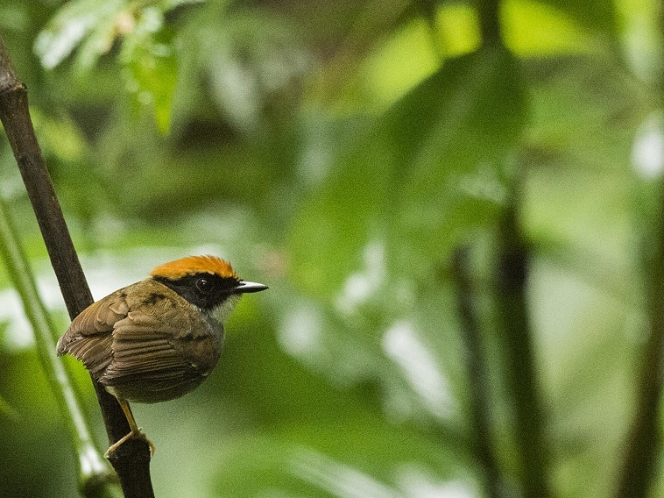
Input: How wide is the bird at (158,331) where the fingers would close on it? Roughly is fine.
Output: Approx. 4 cm
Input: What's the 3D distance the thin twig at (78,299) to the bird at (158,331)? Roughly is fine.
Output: Approx. 4 cm
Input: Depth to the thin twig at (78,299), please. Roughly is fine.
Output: Approx. 43 cm
